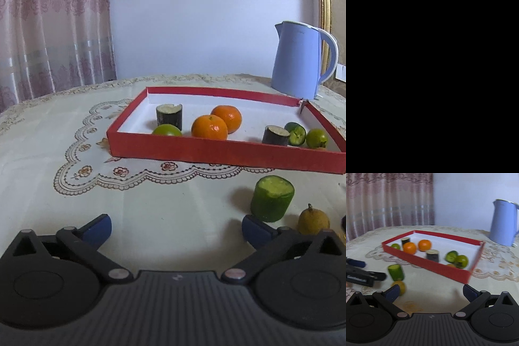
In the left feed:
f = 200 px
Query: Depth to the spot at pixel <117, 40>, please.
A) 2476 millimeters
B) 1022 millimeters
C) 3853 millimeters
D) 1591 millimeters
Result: B) 1022 millimeters
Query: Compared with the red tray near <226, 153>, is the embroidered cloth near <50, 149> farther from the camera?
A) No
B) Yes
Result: B) Yes
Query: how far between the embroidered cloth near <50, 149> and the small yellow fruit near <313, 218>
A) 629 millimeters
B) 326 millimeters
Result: B) 326 millimeters
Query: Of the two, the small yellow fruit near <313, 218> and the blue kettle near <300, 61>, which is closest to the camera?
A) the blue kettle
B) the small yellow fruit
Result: B) the small yellow fruit
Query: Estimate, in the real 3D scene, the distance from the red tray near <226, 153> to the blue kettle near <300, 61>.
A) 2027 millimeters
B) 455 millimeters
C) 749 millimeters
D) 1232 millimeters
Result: B) 455 millimeters
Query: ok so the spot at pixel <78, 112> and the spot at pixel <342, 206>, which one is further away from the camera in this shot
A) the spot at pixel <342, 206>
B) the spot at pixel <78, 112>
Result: B) the spot at pixel <78, 112>
